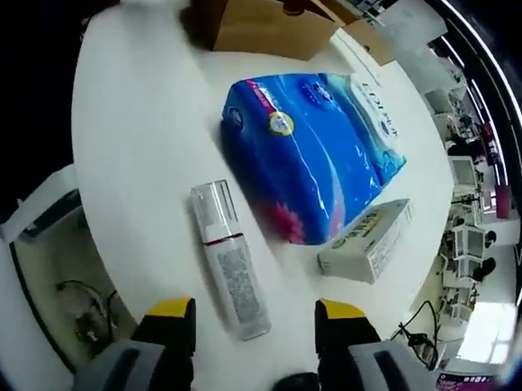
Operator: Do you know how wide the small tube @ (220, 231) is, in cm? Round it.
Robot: 3 centimetres.
